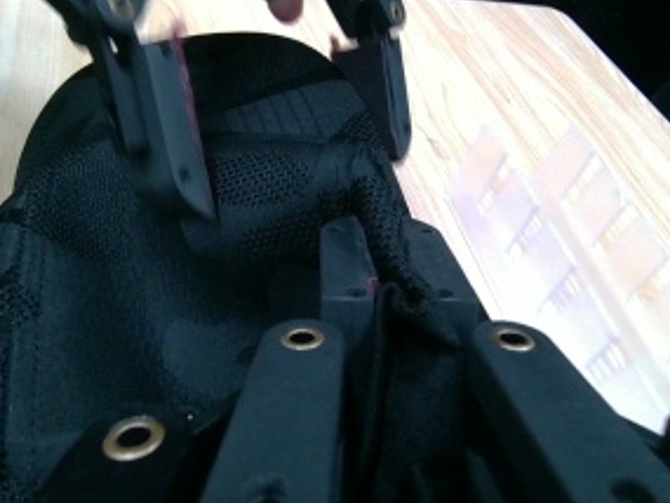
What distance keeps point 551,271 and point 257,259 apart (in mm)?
242

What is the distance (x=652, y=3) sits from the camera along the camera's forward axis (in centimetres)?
129.0

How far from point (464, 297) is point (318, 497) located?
0.043 meters

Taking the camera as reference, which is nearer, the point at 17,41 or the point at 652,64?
the point at 17,41

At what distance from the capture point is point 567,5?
1.276 meters

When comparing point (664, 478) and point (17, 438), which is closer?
point (664, 478)

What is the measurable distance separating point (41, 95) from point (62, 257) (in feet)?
0.813

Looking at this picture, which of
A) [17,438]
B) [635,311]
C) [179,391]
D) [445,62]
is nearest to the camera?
[17,438]

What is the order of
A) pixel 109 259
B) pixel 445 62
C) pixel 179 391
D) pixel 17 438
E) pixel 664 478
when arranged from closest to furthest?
pixel 664 478 → pixel 17 438 → pixel 179 391 → pixel 109 259 → pixel 445 62

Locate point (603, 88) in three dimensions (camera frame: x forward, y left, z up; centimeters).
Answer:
(50.3, -26.6, 16.2)

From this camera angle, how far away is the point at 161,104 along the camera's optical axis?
12.3cm

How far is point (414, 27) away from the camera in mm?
490

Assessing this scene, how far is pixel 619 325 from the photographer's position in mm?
321

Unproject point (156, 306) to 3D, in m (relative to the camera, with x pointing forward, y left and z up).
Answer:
(0.134, 0.047, -0.015)

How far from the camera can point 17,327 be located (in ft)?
0.367

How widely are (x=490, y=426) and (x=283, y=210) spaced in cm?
7.6

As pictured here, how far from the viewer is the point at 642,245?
12.07 inches

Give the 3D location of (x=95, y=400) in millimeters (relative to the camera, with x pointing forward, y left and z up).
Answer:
(109, 51, -32)

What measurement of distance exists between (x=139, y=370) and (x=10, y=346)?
2.8 cm

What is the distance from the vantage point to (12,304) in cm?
11.7

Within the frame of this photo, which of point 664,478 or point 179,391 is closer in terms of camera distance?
point 664,478

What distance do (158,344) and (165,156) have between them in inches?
1.84

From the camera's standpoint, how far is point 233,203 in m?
0.130
